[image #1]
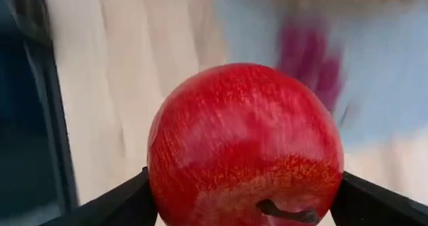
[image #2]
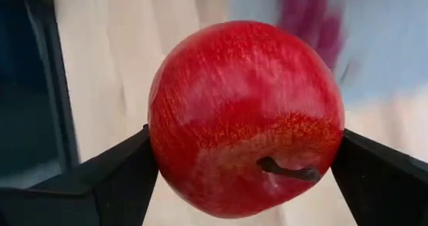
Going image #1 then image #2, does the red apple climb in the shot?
Yes.
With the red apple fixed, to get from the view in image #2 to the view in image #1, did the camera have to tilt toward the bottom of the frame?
No.
